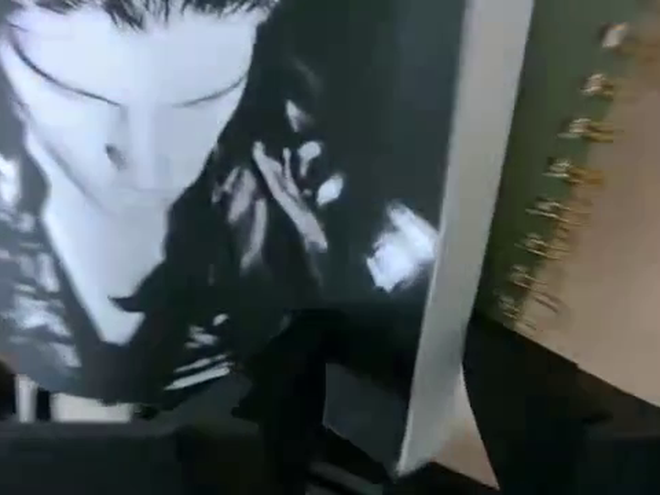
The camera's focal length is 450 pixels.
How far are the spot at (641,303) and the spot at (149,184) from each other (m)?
~0.135 m
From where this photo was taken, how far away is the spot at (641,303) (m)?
~0.123 m
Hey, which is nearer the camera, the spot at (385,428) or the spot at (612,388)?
the spot at (612,388)
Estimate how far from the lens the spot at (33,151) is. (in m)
~0.102 m
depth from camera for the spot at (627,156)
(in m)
~0.109 m
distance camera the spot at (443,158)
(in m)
~0.076 m
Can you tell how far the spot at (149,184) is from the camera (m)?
~0.100 m
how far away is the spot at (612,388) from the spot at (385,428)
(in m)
~0.055 m
